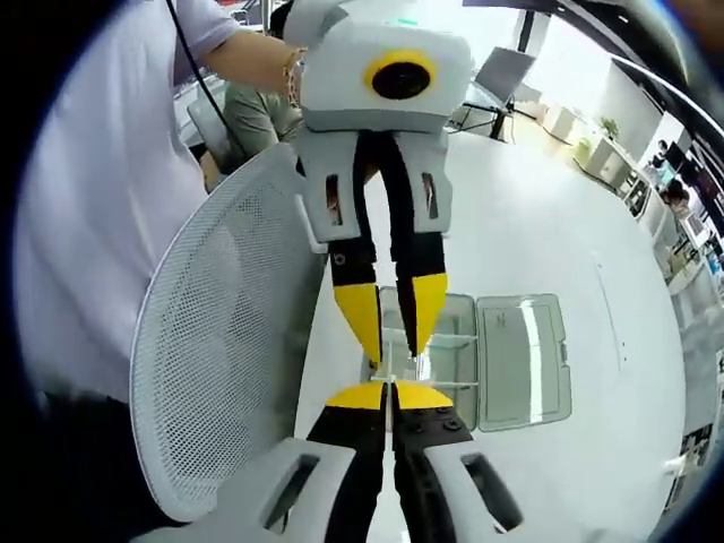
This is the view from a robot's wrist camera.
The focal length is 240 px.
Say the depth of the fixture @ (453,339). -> 0.254 m
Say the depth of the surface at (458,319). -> 0.303 m
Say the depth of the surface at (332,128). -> 0.103 m
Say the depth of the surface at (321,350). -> 0.278 m
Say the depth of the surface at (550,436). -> 0.217 m
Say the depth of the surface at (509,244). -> 0.393 m
